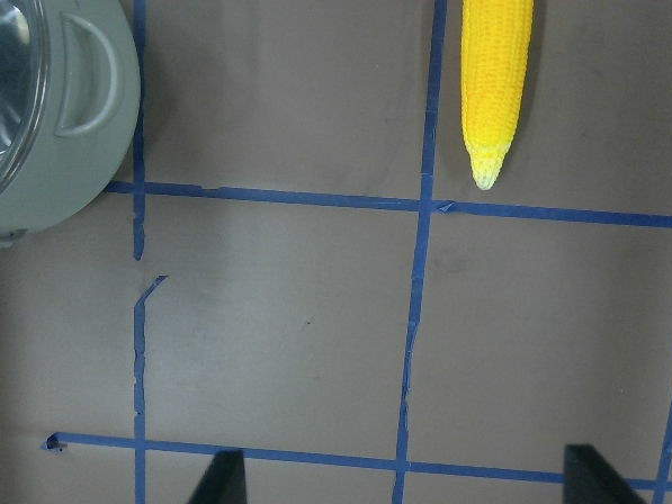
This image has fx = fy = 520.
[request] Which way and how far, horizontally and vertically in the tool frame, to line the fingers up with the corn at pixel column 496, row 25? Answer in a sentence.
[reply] To center the corn at pixel column 496, row 25 on the tool axis, the gripper moves 8.0 cm to the right and 20.8 cm up.
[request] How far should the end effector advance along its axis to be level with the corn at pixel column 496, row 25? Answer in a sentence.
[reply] Depth-wise, along the approach, the corn at pixel column 496, row 25 lies in front of the fingers by 22.9 cm.
